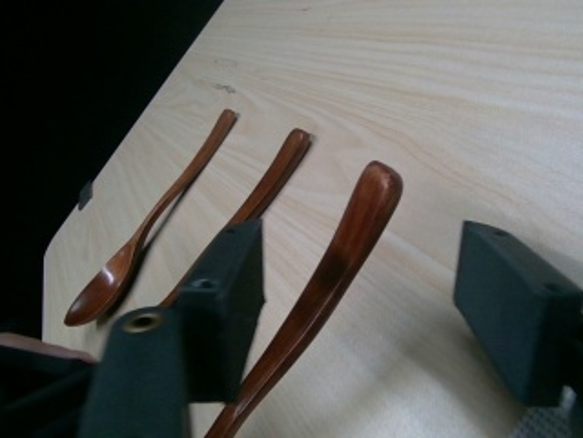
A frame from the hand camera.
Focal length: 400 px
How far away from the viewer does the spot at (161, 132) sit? That's 0.399 metres.
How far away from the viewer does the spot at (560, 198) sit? That's 0.110 metres.
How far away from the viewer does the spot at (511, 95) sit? That's 0.137 metres.
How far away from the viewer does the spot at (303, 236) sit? That's 0.181 metres.
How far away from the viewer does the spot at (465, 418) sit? That's 0.101 metres.
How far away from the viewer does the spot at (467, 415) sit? That's 0.101 metres.
